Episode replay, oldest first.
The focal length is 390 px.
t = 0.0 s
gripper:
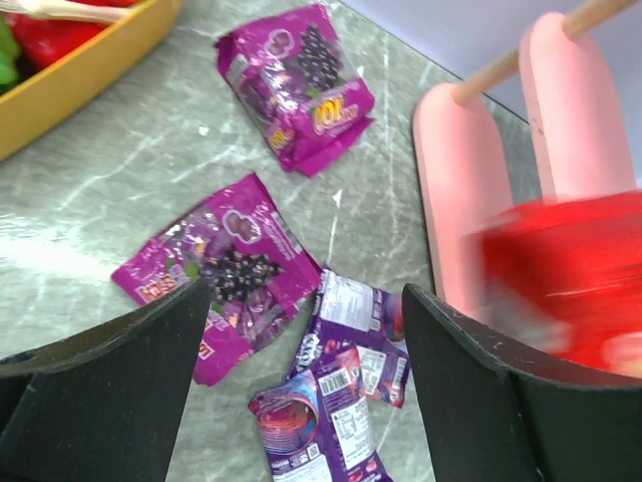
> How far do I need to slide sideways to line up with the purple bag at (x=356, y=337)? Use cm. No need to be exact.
Right by 5 cm.
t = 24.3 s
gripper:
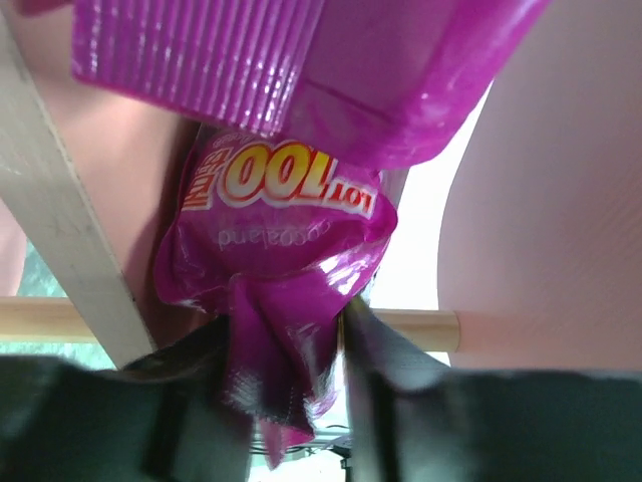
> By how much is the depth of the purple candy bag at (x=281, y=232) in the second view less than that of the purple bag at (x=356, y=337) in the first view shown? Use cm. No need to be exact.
36 cm.
